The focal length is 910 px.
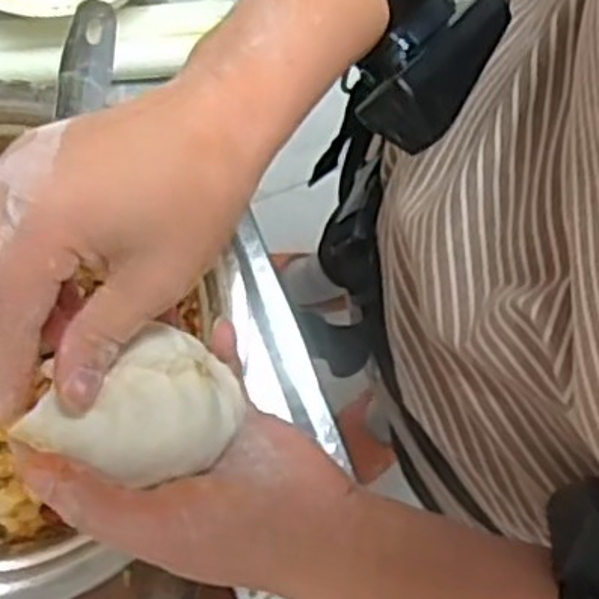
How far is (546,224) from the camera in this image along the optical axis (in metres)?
0.332

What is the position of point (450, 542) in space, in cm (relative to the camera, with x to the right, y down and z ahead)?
(5.4, 8.7, 33.7)

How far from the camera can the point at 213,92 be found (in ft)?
0.954

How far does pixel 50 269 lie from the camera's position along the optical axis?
0.897 feet

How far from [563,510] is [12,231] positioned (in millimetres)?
212

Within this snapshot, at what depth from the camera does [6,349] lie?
0.289m

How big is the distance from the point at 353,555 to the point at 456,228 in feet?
0.418

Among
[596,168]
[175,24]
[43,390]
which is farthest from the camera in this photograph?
[175,24]

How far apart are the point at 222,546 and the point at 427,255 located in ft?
0.450

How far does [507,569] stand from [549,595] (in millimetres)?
16

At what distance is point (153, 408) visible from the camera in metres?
0.310

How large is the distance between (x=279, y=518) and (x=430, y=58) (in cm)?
17.8

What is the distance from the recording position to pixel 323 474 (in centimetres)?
34.2

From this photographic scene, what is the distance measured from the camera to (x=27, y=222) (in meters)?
0.268

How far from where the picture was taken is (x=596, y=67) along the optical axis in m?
0.268

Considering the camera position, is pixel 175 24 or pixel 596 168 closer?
pixel 596 168

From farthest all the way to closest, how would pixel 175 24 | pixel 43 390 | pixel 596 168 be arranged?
pixel 175 24
pixel 43 390
pixel 596 168

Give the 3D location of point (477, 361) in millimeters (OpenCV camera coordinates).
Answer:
(68, 24, 357)

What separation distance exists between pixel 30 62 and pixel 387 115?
0.285 metres

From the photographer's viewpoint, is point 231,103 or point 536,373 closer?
point 231,103

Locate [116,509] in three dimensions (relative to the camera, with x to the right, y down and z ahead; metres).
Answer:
(-0.059, 0.068, 0.296)

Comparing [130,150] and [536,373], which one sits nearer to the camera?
[130,150]

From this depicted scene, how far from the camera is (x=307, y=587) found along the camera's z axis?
0.318 metres
